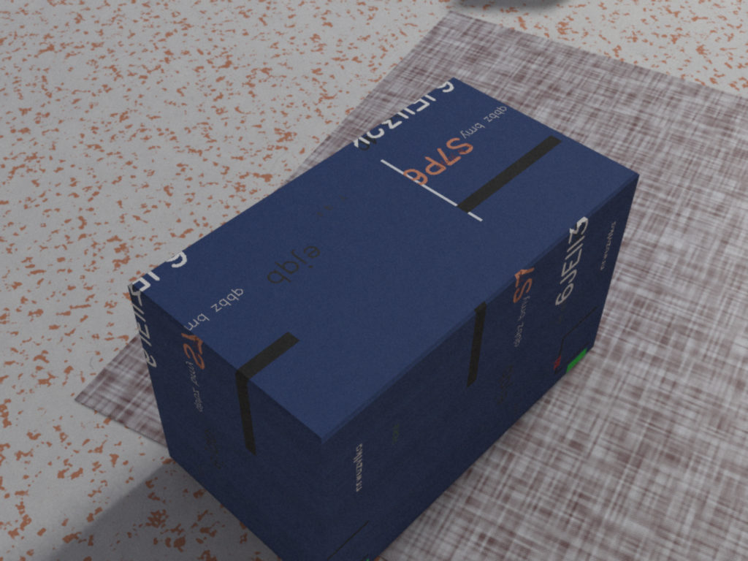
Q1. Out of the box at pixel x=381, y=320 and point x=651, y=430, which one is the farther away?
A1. Point x=651, y=430 is further away.

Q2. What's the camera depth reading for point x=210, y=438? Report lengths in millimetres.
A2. It's 250 millimetres away.

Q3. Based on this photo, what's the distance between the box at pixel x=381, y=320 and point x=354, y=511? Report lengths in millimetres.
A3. 48 millimetres or so.

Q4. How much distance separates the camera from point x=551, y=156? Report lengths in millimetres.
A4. Its depth is about 267 millimetres.

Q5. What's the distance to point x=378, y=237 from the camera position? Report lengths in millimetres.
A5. 244 millimetres, roughly.

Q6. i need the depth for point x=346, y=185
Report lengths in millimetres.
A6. I'd say 258 millimetres.

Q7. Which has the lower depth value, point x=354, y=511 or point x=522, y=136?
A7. Point x=354, y=511 is closest.

